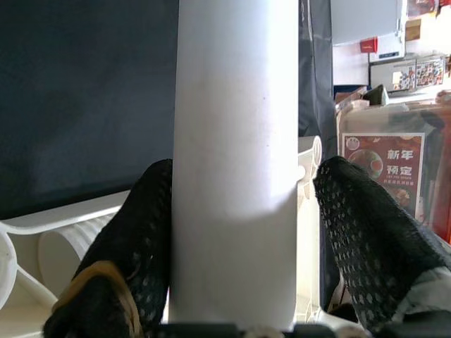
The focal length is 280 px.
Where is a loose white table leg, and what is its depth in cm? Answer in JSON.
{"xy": [236, 141], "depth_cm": 7.0}
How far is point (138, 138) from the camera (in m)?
0.221
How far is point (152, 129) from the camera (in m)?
0.233
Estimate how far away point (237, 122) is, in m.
0.070
